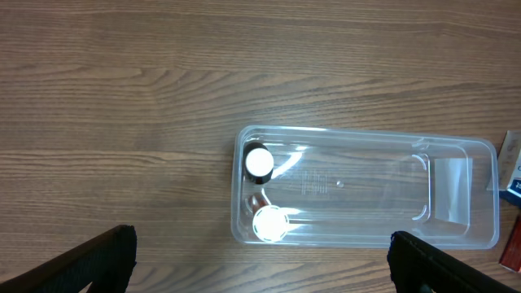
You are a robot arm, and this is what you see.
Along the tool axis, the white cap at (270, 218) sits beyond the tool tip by 12.0cm.
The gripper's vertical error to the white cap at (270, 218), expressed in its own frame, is 9.4cm down.
